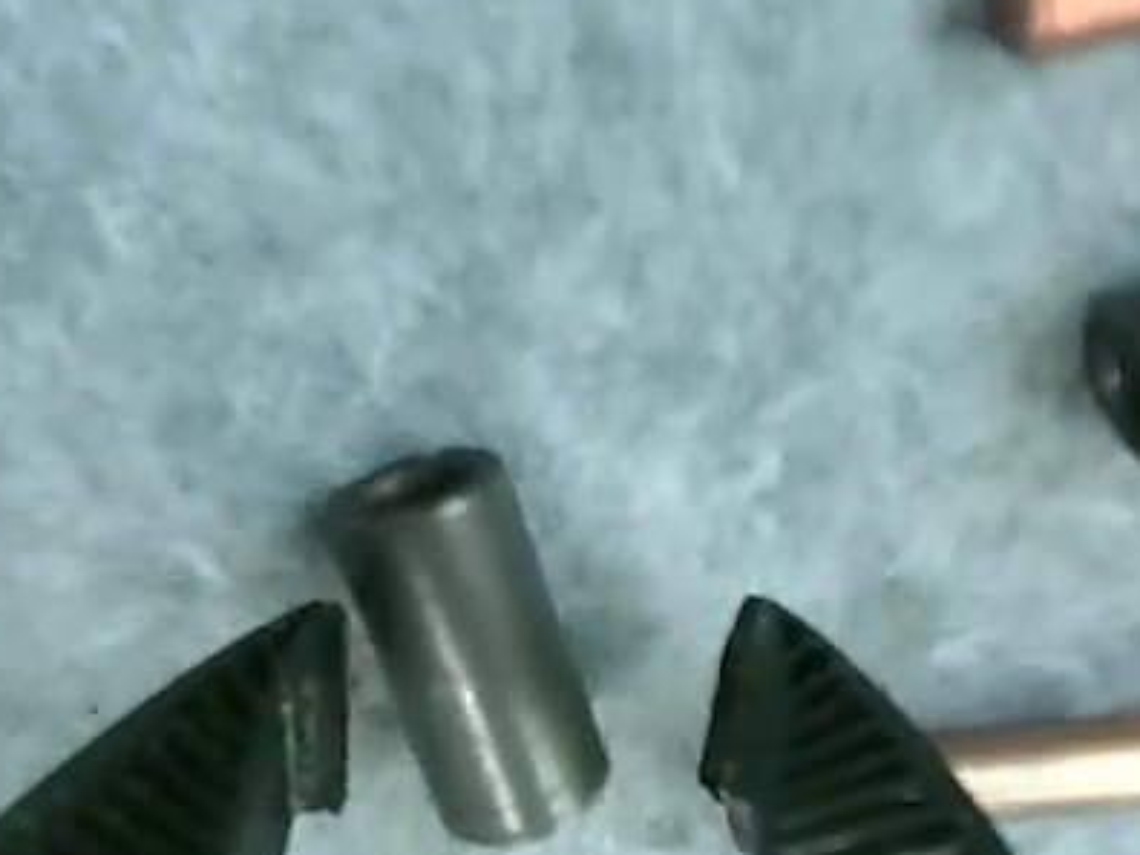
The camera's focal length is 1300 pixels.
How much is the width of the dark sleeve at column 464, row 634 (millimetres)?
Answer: 17 millimetres.
